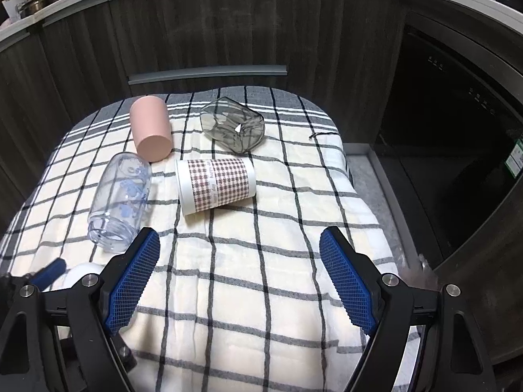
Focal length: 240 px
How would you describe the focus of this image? Reasonably sharp overall
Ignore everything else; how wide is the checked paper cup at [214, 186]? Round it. 6 cm.
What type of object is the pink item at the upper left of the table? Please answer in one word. Cup
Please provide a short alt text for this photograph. A robotic gripper is positioned above a cloth-covered table holding several cups and containers.
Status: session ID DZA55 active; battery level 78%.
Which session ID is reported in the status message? The reported session ID is DZA55.
